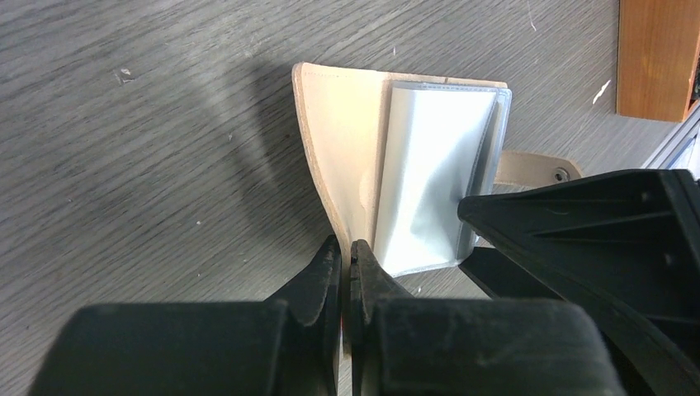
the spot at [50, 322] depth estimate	11.0 centimetres
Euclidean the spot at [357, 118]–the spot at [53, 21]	9.6 centimetres
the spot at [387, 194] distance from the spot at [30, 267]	12.8 centimetres
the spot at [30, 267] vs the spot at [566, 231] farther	the spot at [566, 231]
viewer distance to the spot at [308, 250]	16.1 centimetres
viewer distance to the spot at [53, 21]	8.8 centimetres
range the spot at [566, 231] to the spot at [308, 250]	10.8 centimetres
